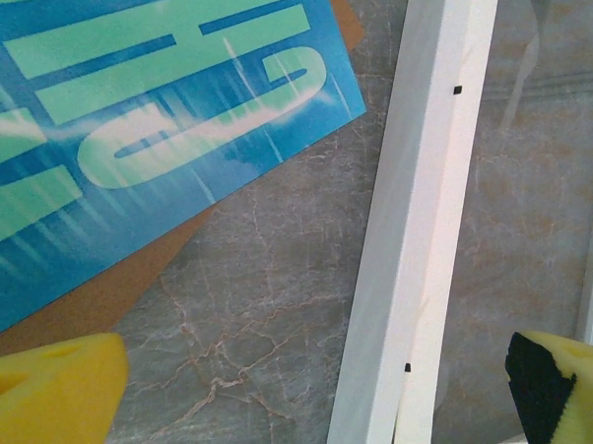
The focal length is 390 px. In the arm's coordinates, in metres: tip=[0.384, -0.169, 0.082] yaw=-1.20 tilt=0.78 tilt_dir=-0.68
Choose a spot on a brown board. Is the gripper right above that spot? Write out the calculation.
Brown board: at (98, 296)
Where the gripper would land: (198, 289)
Offset right in the image ≈ -0.035 m
Offset up in the image ≈ 0.005 m
Image right, in the arm's axes = (cos(yaw), sin(yaw)) = (cos(-1.20), sin(-1.20)) = (0.362, -0.932)
Image up, in the arm's axes = (-sin(yaw), cos(yaw)) = (0.932, 0.362)
Move = offset right * image right + offset up * image up = -0.035 * (0.362, -0.932) + 0.005 * (0.932, 0.362) = (-0.008, 0.034) m
New position = tip + move = (0.384, -0.169) + (-0.008, 0.034) = (0.376, -0.135) m
Distance to move = sqrt((-0.008)^2 + 0.034^2) = 0.035 m
Lined up (within 0.02 m)? 0.035 >= 0.02, so no
